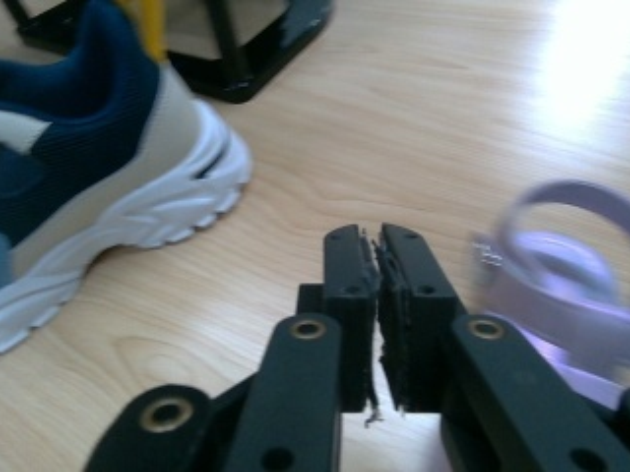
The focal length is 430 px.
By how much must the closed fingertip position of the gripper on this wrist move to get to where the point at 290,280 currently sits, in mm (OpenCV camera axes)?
(-26, 14, 101)

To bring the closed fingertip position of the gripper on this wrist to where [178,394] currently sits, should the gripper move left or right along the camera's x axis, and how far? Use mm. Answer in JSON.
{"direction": "left", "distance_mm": 33}

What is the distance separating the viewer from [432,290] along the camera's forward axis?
0.261 feet

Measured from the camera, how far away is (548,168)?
239mm

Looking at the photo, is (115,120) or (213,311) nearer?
(115,120)

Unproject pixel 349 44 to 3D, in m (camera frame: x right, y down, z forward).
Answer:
(0.029, -0.158, 0.350)

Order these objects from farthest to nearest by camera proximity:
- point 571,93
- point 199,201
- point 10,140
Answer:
point 571,93, point 199,201, point 10,140

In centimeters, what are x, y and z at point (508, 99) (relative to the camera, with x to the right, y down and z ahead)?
(13.2, -9.3, 28.3)

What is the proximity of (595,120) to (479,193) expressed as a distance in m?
0.102

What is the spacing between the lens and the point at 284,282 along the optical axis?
212 mm

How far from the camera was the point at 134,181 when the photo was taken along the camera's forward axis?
0.204 meters

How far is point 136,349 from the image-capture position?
199 mm

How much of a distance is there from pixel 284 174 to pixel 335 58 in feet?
0.443

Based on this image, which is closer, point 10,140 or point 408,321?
point 408,321

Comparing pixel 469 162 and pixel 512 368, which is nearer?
pixel 512 368

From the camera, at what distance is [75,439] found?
0.177 metres

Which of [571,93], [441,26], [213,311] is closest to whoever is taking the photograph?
[213,311]

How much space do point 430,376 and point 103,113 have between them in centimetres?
17.0

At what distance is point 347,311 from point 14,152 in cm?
15.8

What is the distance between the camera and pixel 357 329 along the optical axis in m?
0.080

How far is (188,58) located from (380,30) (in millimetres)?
161

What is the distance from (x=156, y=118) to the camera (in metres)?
0.197

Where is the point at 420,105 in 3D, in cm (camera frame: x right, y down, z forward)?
(7.2, -8.9, 28.9)

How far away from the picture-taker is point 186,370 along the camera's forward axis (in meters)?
0.190

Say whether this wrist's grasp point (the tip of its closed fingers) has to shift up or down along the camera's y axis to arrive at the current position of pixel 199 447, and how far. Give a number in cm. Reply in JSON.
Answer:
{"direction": "down", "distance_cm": 1.8}

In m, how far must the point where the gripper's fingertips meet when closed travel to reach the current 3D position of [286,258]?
0.113

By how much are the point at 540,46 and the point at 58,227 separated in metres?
0.344
